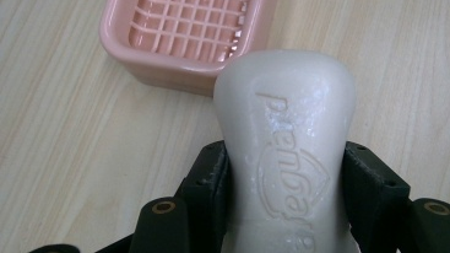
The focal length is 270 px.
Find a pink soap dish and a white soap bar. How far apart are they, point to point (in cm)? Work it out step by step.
Pink soap dish: pixel (174, 37), depth ≈ 15.6 cm
White soap bar: pixel (283, 96), depth ≈ 7.7 cm
Offset in the image plane ≈ 7.5 cm
Depth offset = 15.6 − 7.7 = 7.9 cm
Straight-line distance = √(offset in the image plane² + depth offset²) = √(7.5² + 7.9²) = 10.9 cm
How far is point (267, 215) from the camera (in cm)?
7.3
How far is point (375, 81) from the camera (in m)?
0.161
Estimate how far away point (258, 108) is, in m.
0.077
